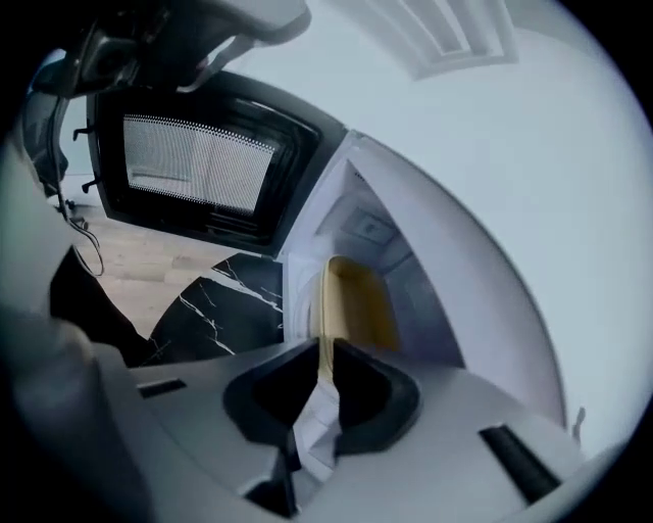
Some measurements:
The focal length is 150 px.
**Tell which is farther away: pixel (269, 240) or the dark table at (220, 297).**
pixel (269, 240)

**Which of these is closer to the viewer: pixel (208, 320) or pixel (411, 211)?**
pixel (411, 211)

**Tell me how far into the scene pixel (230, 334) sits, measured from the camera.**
7.2 in

